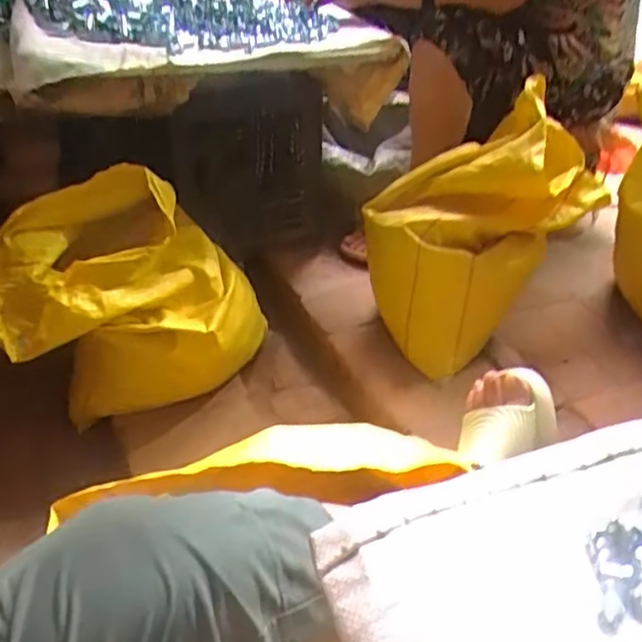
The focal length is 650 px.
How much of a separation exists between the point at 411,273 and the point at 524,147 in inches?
10.18

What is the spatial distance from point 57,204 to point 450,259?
0.59 metres

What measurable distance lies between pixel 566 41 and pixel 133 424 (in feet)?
3.63

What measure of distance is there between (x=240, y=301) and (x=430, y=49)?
0.63m

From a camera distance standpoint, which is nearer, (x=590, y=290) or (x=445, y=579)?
(x=445, y=579)

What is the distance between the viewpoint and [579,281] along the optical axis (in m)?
1.35

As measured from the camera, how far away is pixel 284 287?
1.31m

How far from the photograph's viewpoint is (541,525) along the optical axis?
30.0 cm

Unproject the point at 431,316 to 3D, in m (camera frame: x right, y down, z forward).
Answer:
(0.179, -0.008, 1.050)

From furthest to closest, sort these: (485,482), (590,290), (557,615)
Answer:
(590,290) > (485,482) > (557,615)

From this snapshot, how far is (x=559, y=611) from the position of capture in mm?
268

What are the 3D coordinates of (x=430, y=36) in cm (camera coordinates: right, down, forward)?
(20.4, -52.7, 119.1)

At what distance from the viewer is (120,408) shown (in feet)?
3.30

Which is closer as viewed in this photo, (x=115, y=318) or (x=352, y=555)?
(x=352, y=555)

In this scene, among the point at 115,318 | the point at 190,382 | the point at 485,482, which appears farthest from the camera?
the point at 190,382

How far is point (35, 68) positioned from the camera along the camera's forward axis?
0.87m

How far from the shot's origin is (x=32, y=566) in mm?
348

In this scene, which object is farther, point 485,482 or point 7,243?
point 7,243

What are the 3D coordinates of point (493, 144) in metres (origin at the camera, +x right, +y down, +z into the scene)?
(0.285, -0.291, 1.064)

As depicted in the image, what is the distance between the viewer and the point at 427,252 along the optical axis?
1021 mm

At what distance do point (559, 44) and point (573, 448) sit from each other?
1.18 m

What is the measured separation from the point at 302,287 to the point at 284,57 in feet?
1.45

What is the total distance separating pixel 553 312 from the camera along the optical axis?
1.27 meters
